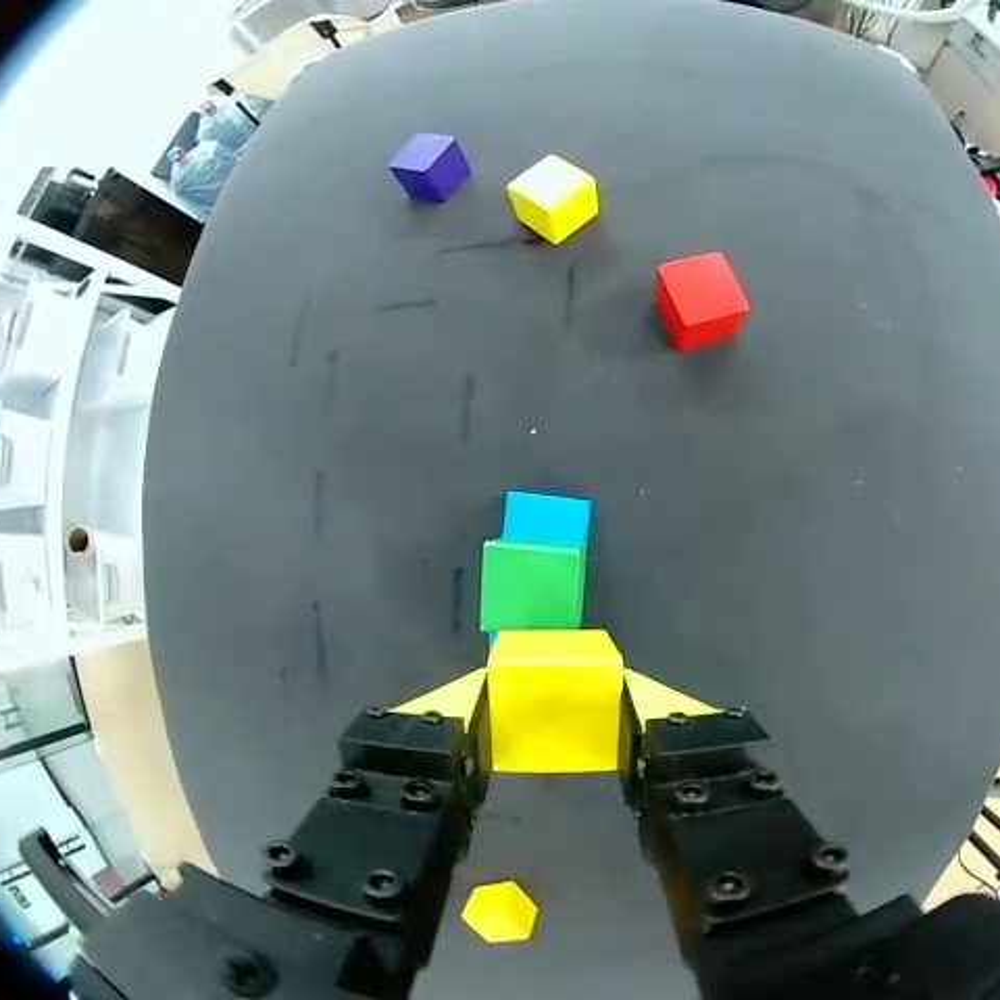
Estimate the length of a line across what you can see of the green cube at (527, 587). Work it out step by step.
Actual span ~ 3.1 cm
Edge pixels: (483, 585), (582, 590)
Apparent span = sqrt((582 - 483)**2 + (590 - 585)**2) = 99 px
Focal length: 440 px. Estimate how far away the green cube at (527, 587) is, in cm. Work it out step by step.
Depth = focal length * actual span / apparent span = 440 * 3.1 / 99 = 13.8 cm
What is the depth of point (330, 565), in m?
0.209
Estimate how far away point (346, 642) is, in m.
0.207
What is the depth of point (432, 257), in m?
0.204
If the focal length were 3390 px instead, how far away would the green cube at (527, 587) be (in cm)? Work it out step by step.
Depth = focal length * actual span / apparent span = 3390 * 3.1 / 99 = 106.2 cm
